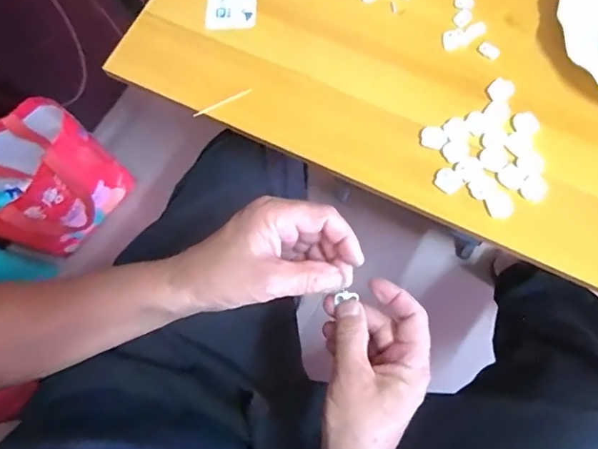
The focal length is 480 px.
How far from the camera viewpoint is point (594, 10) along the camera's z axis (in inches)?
16.48

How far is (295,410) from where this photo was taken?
473 mm

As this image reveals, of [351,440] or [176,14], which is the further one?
[176,14]

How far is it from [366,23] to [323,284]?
0.280 m

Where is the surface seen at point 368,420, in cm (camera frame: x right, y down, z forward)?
(4.8, 13.3, 31.8)

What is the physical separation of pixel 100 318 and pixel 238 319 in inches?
7.14

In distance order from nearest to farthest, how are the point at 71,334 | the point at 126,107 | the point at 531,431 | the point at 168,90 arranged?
the point at 71,334, the point at 531,431, the point at 168,90, the point at 126,107

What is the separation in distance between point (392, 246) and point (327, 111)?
519 mm

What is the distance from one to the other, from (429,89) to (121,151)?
86.2 cm

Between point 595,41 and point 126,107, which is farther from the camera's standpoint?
point 126,107

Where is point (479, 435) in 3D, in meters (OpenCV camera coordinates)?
(0.165, 0.193, 0.417)

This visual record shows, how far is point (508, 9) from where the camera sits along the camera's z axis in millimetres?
449

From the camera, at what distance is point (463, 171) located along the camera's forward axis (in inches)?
16.05

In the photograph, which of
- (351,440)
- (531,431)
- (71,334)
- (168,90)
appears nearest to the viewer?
(351,440)

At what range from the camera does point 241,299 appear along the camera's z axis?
33.9 centimetres

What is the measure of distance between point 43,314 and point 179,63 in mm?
266

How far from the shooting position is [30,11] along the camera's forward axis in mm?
788

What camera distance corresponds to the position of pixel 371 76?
0.458 metres

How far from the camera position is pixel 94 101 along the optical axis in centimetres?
107.1

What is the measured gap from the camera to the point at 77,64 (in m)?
0.894

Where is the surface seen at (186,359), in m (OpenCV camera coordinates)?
(-0.106, 0.132, 0.482)

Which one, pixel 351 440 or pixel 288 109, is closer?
pixel 351 440

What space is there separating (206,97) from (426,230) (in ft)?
1.826
